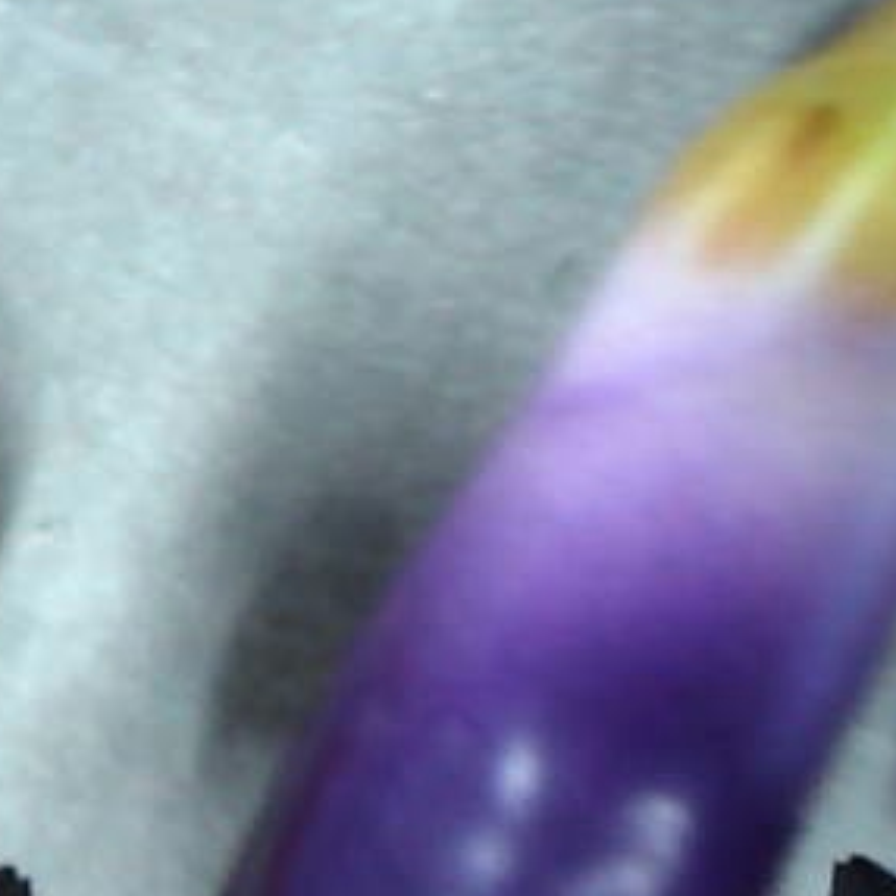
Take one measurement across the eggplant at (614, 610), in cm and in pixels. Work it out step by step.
Actual size ≈ 3.6 cm
Opposite edges: (439, 527), (843, 720)
Size in pixels = √((843 - 439)² + (720 - 527)²) = 448 px
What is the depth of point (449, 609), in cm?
10.7
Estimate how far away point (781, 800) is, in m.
0.11
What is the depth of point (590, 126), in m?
0.13
